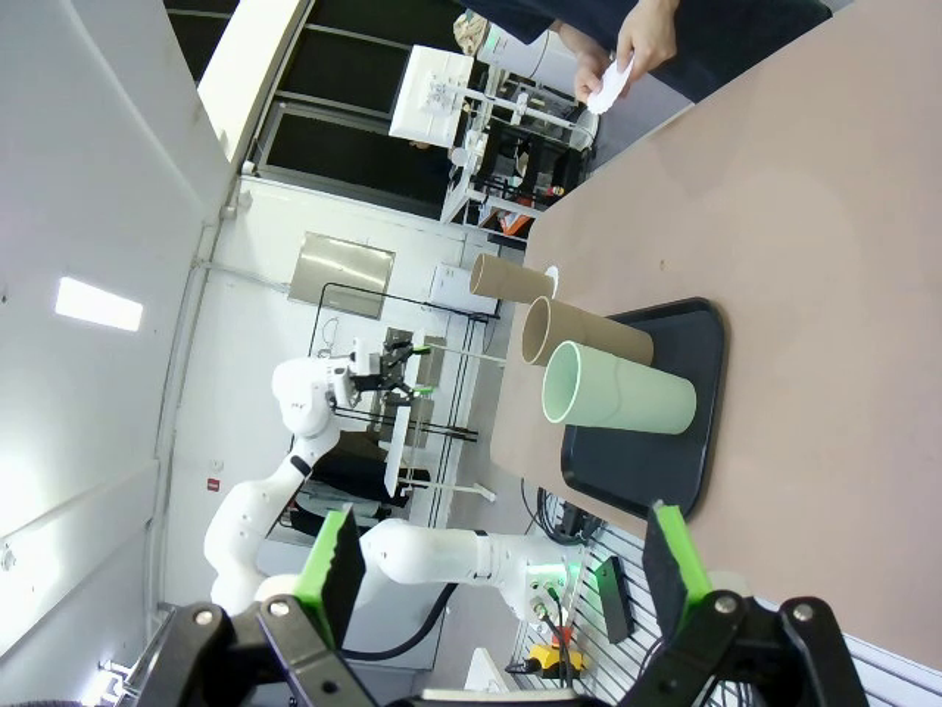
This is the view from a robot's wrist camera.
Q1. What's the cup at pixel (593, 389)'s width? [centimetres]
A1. 7.0 cm

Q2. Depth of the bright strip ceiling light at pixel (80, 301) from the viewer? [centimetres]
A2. 215.8 cm

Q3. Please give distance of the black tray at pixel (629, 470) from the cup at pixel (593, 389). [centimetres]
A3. 21.1 cm

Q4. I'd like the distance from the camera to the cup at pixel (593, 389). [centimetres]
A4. 51.0 cm

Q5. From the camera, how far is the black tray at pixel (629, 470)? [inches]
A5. 26.2 in

